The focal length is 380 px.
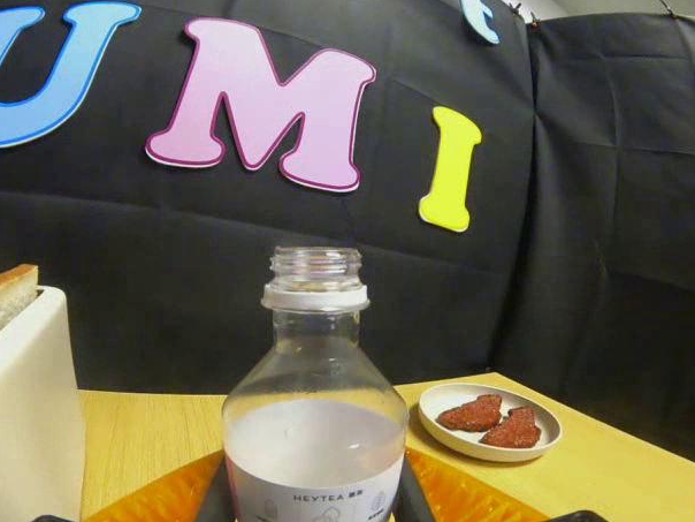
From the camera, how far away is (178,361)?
1.520ft

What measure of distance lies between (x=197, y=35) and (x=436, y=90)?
49.3 centimetres

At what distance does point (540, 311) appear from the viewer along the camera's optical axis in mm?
918

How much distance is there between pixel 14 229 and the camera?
32.2 centimetres

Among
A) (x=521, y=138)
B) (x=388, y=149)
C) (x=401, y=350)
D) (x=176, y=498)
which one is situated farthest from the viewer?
(x=521, y=138)

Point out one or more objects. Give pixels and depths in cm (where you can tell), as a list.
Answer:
- bottle (314, 468): 8.8 cm
- table (611, 491)

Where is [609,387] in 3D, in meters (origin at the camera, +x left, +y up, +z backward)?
(-0.682, -0.344, -0.744)

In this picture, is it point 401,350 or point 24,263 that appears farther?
point 401,350

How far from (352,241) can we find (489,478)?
0.446m

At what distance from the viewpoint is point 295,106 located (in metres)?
0.529

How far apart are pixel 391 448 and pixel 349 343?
40 mm

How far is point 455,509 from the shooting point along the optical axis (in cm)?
8.5

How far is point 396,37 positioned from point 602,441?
2.885 ft

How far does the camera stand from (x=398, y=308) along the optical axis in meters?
0.699

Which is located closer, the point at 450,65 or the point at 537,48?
the point at 450,65

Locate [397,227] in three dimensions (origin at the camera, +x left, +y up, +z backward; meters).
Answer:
(-0.090, 0.070, -0.674)

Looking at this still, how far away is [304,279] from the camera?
0.349 ft

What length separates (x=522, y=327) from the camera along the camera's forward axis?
94.4cm
